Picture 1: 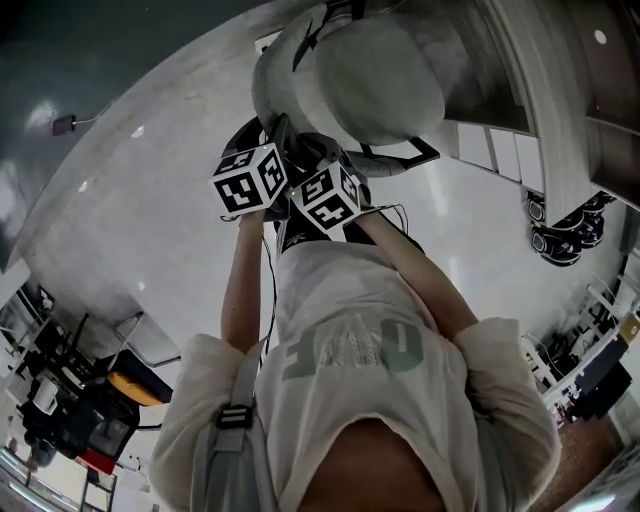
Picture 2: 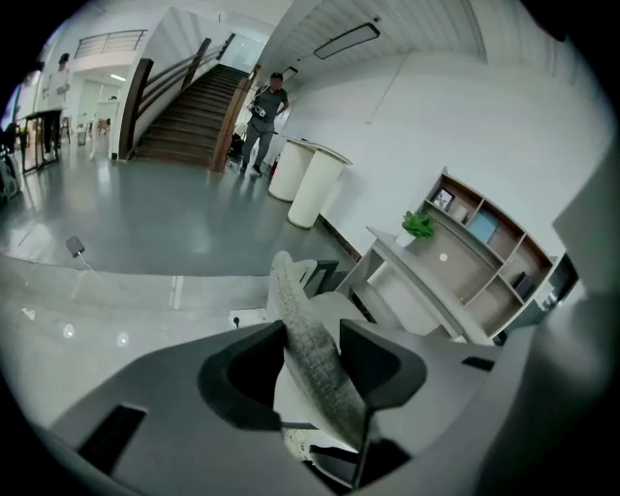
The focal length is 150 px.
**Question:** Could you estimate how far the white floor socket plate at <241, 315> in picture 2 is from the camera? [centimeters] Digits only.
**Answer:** 75.2

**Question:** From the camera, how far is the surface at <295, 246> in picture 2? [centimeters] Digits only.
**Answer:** 113.7

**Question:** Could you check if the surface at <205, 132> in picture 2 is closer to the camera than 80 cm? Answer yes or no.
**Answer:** No

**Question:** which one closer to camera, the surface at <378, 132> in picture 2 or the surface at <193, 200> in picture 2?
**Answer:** surface at <193, 200> in picture 2

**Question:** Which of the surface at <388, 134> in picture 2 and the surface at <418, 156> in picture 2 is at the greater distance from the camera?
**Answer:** surface at <388, 134> in picture 2

